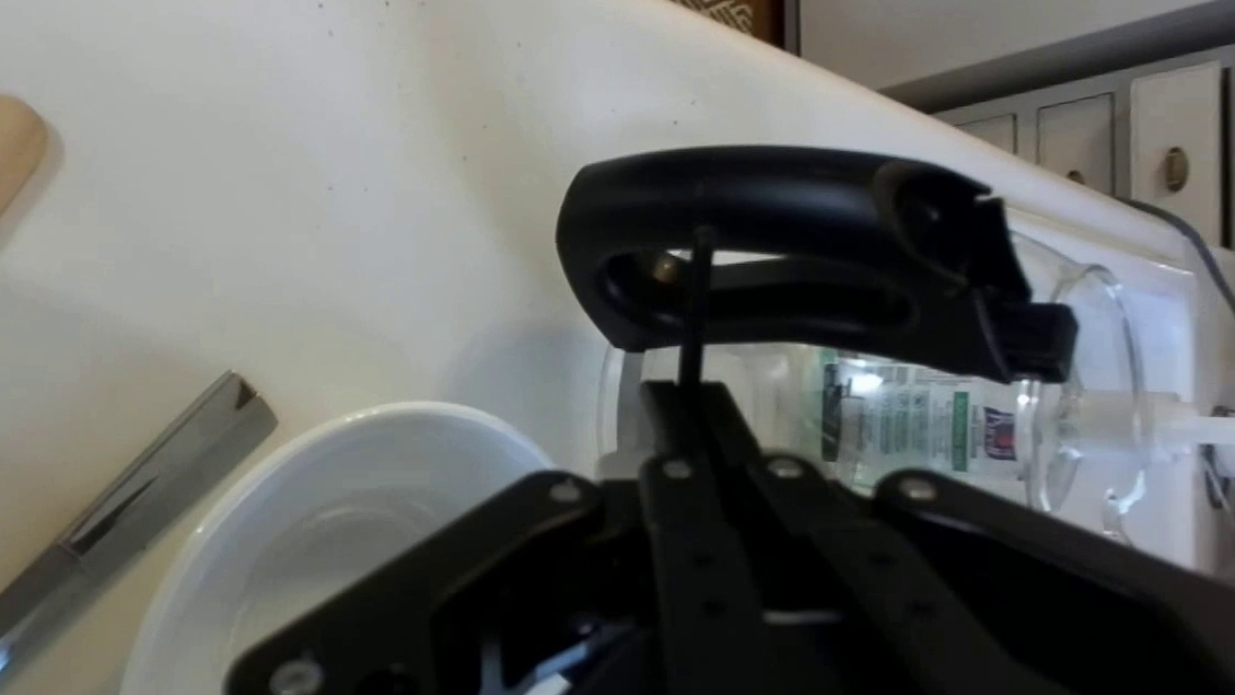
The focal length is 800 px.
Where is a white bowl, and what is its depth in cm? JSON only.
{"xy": [305, 548], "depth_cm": 21.2}
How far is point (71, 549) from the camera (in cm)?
17.4
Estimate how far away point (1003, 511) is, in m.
0.12
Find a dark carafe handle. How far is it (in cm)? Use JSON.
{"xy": [776, 204], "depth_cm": 19.4}
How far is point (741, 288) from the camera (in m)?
0.23
